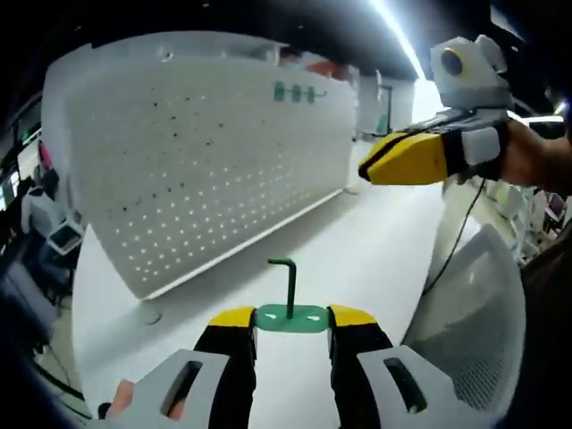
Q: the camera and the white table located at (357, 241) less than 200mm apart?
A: no
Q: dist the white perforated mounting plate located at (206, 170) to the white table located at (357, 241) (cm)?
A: About 35.4cm, straight-line.
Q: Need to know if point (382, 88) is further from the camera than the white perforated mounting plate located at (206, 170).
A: yes
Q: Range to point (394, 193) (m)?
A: Close to 0.663m.
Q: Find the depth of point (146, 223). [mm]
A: Estimated at 230mm.
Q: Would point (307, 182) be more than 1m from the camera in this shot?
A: no
